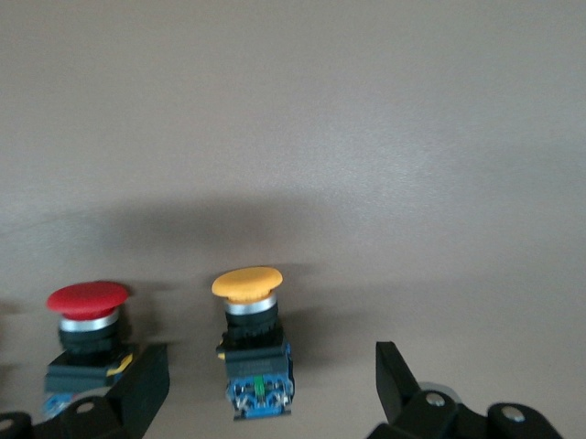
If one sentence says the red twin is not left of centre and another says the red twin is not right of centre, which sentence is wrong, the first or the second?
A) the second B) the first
B) the first
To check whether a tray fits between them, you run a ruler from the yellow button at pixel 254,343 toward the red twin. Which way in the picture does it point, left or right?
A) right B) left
B) left
